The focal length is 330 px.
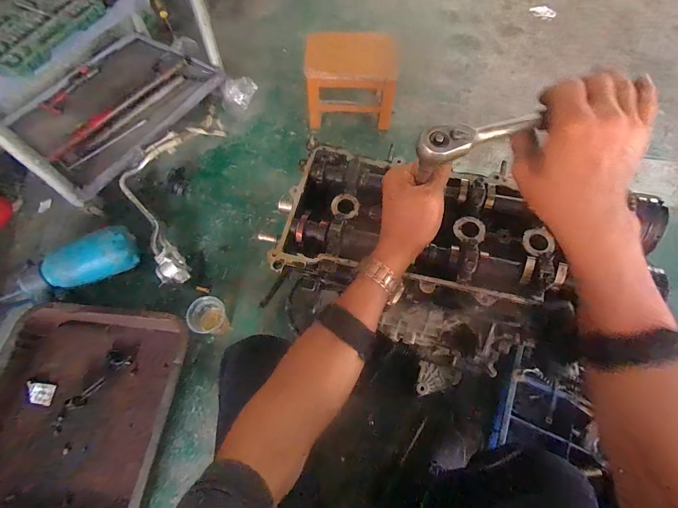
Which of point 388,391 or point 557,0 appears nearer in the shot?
point 388,391

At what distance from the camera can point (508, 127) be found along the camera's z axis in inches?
10.87

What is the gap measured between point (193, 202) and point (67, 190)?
328mm

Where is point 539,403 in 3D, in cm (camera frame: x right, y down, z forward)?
(46.7, 34.7, 75.7)

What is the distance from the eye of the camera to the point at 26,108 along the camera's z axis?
40.02 inches

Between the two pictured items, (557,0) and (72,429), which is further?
(557,0)

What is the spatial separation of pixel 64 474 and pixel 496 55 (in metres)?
1.984

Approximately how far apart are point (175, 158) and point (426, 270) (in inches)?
38.28

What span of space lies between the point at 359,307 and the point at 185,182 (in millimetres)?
959

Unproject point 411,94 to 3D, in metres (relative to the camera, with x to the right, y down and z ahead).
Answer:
(0.293, -0.646, 1.320)

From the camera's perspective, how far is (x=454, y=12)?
1542 mm

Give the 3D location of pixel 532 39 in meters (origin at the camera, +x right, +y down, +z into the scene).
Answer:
(0.880, -0.975, 1.478)

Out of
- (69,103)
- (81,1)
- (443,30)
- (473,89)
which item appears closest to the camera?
(81,1)

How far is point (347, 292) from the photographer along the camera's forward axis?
1.090 ft

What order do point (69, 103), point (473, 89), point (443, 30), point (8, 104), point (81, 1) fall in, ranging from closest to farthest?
1. point (81, 1)
2. point (8, 104)
3. point (69, 103)
4. point (473, 89)
5. point (443, 30)

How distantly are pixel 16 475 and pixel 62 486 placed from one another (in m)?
0.092

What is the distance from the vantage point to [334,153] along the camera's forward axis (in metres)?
0.510

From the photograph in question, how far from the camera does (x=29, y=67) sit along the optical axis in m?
0.674

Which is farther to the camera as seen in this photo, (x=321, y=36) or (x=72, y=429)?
(x=321, y=36)

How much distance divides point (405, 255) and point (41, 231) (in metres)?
1.163

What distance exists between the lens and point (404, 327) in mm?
682

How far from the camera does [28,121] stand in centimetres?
102.9

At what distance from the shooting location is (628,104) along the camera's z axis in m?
0.252
